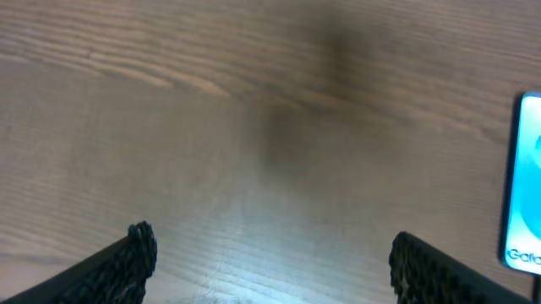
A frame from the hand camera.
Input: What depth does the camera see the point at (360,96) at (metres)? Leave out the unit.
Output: 0.264
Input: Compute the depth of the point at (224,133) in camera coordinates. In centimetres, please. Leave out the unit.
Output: 26.6
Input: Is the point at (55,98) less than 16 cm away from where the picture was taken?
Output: no
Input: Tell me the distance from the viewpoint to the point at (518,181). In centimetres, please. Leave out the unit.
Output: 23.7
